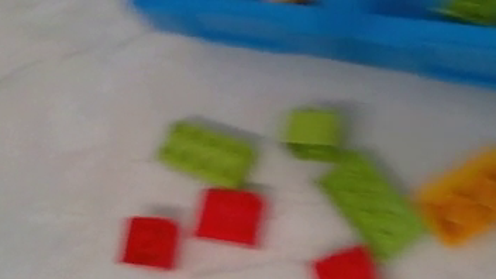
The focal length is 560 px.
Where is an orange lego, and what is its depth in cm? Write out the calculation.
Position in the image: (486, 192)
Edge pixels: (458, 168), (493, 228)
Size in pixels = √((493 − 458)² + (228 − 168)²) = 69 px
True size ≈ 3.5 cm
Distance = focal length × true size ÷ size in pixels = 560 × 3.5 ÷ 69 = 28.4 cm
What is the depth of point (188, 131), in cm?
36.3
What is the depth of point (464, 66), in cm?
27.8
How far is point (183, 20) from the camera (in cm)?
35.9
